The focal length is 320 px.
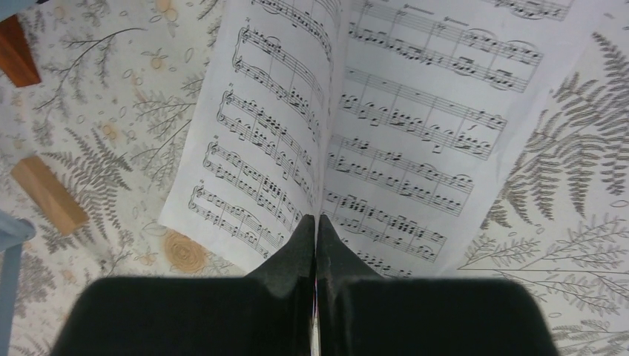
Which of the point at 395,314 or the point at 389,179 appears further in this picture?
the point at 389,179

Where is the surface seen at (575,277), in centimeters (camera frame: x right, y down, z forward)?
(17.8, 6.6, 21.9)

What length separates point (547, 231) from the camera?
214 millimetres

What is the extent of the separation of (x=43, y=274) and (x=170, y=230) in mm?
186

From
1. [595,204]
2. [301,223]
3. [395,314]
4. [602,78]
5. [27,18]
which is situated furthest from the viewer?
[27,18]

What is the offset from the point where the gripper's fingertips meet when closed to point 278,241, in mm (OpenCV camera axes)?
(-31, 30, 112)

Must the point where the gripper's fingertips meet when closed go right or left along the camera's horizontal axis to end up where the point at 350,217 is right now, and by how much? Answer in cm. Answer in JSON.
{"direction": "right", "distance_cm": 2.6}

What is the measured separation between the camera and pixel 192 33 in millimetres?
229

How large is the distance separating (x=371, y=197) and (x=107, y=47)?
0.769 feet

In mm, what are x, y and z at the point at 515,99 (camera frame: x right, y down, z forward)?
(120, -50, 193)

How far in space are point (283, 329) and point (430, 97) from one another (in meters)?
0.190

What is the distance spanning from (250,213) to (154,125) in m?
0.105

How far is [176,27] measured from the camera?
230 mm

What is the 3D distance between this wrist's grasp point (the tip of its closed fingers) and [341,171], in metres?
0.090

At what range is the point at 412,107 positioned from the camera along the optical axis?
20.9cm

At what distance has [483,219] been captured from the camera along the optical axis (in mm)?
220

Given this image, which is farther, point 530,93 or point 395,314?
point 530,93

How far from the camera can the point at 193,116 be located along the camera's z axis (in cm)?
24.7

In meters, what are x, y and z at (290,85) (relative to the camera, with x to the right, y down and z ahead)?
(-0.019, -0.066, 0.220)

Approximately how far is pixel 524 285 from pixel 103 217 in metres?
0.361

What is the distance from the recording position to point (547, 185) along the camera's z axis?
205 mm

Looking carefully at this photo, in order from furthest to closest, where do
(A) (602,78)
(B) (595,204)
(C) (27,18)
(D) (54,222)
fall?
(D) (54,222) → (C) (27,18) → (B) (595,204) → (A) (602,78)

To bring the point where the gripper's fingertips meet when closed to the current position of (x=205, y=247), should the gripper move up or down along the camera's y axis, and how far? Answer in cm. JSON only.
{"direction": "down", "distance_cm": 3.9}

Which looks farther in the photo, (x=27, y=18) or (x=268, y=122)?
(x=27, y=18)

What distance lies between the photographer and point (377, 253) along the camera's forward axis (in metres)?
0.245

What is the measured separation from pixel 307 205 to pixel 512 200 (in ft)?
0.464

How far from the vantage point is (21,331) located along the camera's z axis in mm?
384
